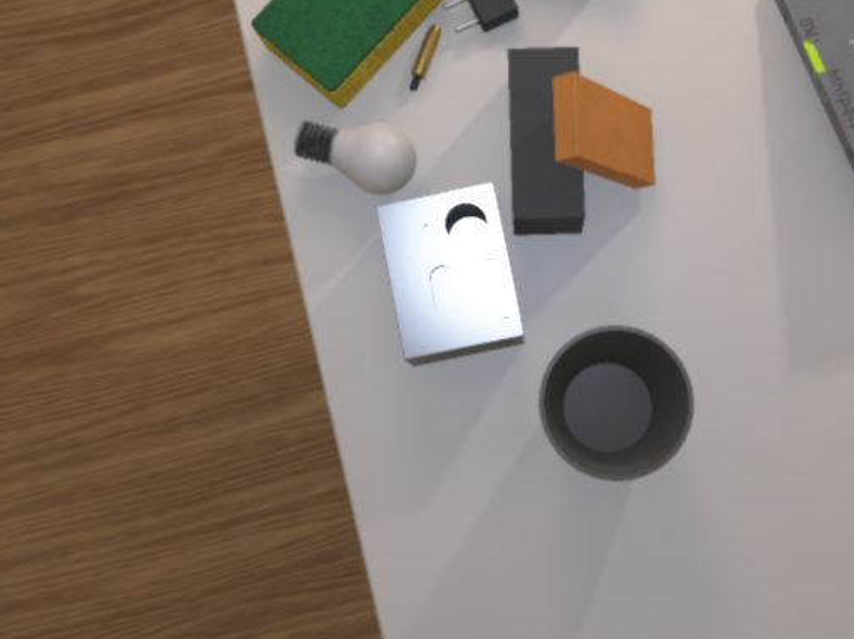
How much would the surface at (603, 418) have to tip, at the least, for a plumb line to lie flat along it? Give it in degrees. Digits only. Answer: 90
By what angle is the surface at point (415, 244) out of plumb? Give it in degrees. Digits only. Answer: 90
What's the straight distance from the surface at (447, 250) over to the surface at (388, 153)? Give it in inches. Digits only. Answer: 3.0
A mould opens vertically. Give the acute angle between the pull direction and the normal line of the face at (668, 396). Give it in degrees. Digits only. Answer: 79
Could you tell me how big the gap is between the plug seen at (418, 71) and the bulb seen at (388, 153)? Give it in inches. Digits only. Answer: 1.4
